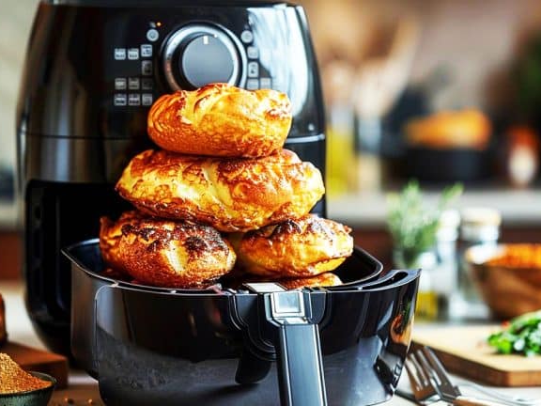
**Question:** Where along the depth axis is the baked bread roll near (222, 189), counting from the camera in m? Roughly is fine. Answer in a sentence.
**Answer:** Relative to the camera, the baked bread roll near (222, 189) sits at a depth of 1.4 m.

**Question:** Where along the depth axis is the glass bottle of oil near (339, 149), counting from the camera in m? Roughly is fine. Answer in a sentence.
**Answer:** Relative to the camera, the glass bottle of oil near (339, 149) sits at a depth of 3.4 m.

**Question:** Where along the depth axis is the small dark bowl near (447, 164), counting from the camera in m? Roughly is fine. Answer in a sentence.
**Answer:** Relative to the camera, the small dark bowl near (447, 164) sits at a depth of 3.4 m.

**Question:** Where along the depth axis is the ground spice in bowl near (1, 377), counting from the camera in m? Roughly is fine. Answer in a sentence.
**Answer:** Relative to the camera, the ground spice in bowl near (1, 377) sits at a depth of 1.4 m.

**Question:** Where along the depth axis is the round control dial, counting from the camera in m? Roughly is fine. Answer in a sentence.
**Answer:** Relative to the camera, the round control dial sits at a depth of 1.6 m.

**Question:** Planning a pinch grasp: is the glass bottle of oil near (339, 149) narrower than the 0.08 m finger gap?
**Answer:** Yes.

